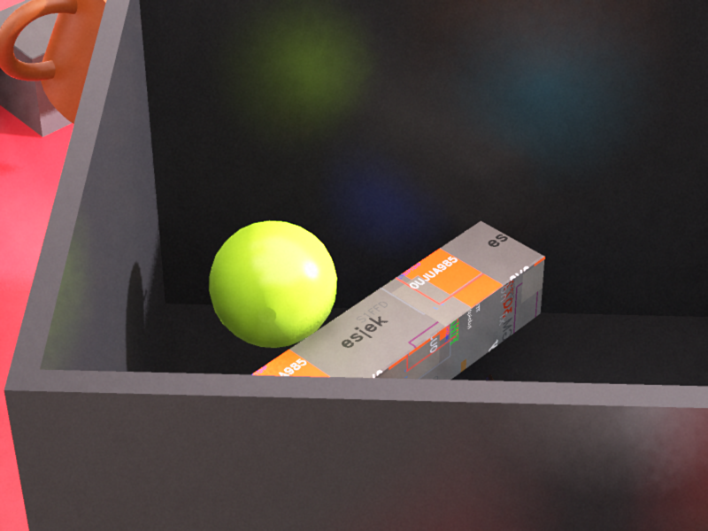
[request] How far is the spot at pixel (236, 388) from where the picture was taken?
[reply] 59.3 centimeters
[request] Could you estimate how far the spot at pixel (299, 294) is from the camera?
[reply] 79.3 centimeters
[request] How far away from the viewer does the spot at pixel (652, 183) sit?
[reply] 88.6 centimeters
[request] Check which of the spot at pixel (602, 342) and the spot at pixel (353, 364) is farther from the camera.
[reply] The spot at pixel (602, 342)
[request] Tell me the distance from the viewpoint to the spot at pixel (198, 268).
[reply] 93.4 centimeters
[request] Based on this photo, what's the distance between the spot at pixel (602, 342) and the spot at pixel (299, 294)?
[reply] 21.6 centimeters
